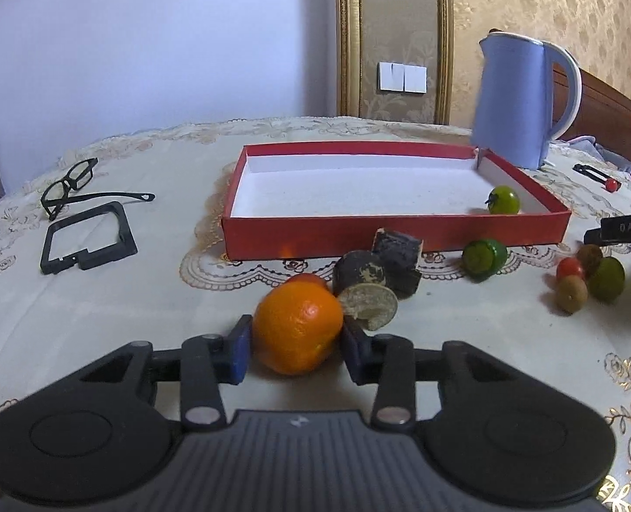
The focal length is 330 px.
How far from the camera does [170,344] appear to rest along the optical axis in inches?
6.22

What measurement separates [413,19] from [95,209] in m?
0.99

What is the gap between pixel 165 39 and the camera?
2.354ft

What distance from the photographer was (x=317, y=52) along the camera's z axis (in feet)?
2.79

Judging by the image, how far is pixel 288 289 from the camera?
0.451ft

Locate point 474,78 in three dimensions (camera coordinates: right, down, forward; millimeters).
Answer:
(588, -637, 959)

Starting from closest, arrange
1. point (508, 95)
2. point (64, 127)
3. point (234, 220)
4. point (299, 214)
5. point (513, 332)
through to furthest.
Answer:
1. point (513, 332)
2. point (234, 220)
3. point (299, 214)
4. point (508, 95)
5. point (64, 127)

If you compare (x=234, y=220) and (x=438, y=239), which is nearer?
(x=234, y=220)

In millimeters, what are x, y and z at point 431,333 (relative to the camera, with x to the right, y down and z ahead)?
(65, 43, 171)

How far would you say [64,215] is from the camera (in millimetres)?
290

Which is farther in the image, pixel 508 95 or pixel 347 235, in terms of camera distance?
pixel 508 95

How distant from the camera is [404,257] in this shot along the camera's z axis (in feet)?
0.61

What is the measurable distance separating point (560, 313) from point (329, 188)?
0.799 ft

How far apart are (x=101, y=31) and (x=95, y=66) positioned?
11.4cm

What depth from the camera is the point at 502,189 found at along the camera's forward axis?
269 millimetres

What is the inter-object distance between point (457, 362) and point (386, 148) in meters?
0.33

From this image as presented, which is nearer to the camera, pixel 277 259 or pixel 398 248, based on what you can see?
pixel 398 248

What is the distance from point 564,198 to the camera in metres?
0.34

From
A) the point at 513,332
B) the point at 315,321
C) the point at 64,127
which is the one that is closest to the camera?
the point at 315,321

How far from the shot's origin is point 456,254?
0.23 metres

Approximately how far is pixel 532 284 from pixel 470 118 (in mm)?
1067

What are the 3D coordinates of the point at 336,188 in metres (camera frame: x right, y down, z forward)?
(0.021, -0.069, 0.327)

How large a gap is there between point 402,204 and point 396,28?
0.81m
